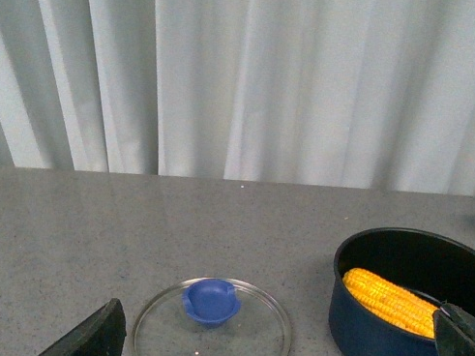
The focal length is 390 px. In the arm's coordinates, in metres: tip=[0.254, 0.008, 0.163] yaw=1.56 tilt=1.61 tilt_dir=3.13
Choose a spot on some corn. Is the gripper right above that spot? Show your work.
Corn: pixel (386, 300)
Going straight down, the gripper lands: below the image
Gap right in the image ≈ 0.143 m
Gap up in the image ≈ 0.231 m
Image right, in the arm's axes = (cos(yaw), sin(yaw)) = (cos(1.56), sin(1.56)) = (0.011, 1.000)
Image up, in the arm's axes = (-sin(yaw), cos(yaw)) = (-1.000, 0.011)
Move = gap right × image right + gap up × image up = 0.143 × (0.011, 1.000) + 0.231 × (-1.000, 0.011) = (-0.229, 0.146) m
Goal = tip + move = (0.254, 0.008) + (-0.229, 0.146) = (0.025, 0.154) m
Length of the move = √((-0.229)² + 0.146²) = 0.272 m
Lined up (within 0.02 m)? 0.272 ≥ 0.02, so no
